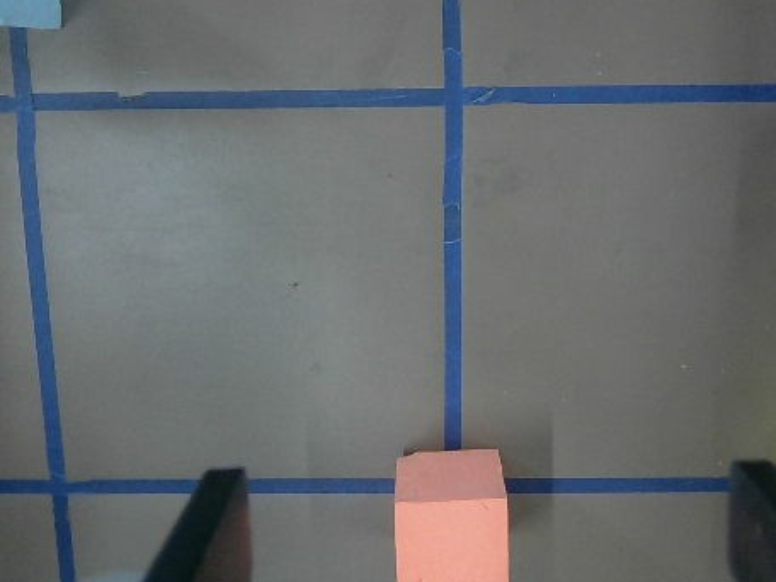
**Question:** How far does the arm still need to advance before the fingertips are even with the block at (450, 494) (cm)? Return JSON.
**Answer:** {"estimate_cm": 26.0}

